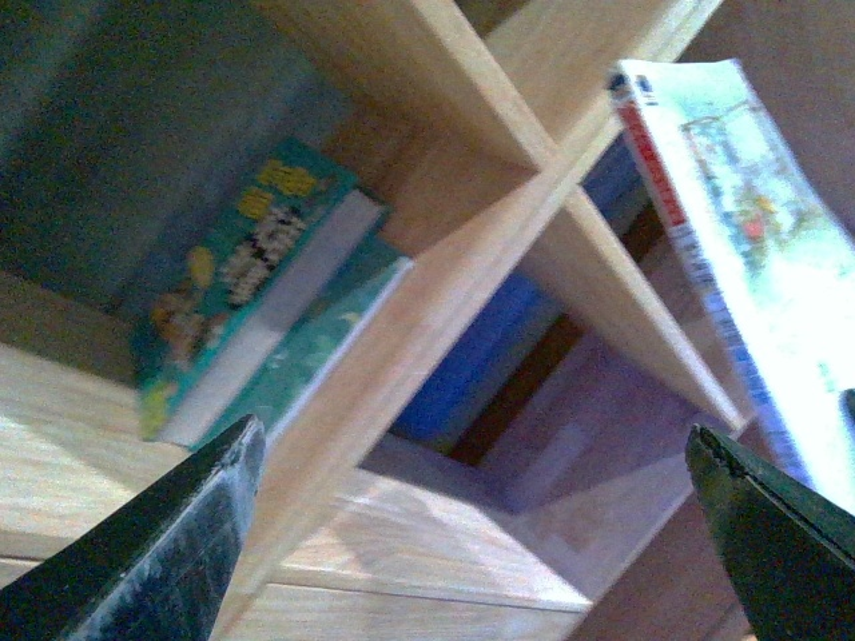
Operator: How much more forward travel do the fingers need to be level with the thin paperback at pixel 727,227? A rough figure will do.
Robot: 0.12 metres
Operator: If the gripper were to line up with the thin paperback at pixel 727,227, would it shift left or right?
Robot: right
